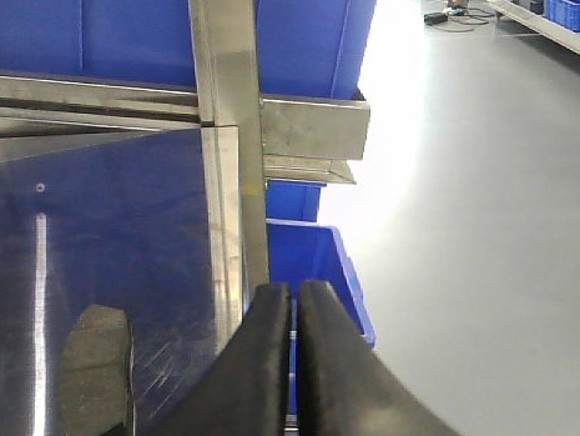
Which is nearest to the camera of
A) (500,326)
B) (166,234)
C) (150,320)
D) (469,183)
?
(150,320)

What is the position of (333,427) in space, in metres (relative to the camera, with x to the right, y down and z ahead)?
(0.005, 0.024, 0.072)

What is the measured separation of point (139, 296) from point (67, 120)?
1.081 feet

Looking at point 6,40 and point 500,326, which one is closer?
point 6,40

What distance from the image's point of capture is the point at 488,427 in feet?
4.706

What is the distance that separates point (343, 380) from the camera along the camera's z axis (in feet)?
0.270

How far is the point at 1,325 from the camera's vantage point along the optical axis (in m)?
0.369

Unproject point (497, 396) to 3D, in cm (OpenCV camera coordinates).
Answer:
(49.5, 42.5, 151.2)

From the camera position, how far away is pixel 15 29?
0.668 meters

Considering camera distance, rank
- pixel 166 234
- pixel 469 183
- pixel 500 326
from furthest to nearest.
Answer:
pixel 469 183 > pixel 500 326 > pixel 166 234

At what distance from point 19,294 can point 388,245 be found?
178.4cm

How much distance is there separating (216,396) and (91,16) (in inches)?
26.36

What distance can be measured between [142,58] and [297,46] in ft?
0.586

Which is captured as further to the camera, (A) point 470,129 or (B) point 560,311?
(A) point 470,129

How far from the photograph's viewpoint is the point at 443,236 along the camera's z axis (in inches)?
84.18

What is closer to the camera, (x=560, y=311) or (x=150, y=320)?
(x=150, y=320)

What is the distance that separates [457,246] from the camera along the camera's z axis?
208.1cm

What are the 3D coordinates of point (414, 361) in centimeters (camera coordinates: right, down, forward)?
(32.2, 37.0, 162.5)

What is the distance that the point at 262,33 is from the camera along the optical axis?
0.699 m

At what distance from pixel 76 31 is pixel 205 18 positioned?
17.4cm

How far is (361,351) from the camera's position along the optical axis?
0.300ft

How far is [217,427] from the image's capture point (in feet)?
0.235

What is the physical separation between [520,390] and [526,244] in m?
0.686
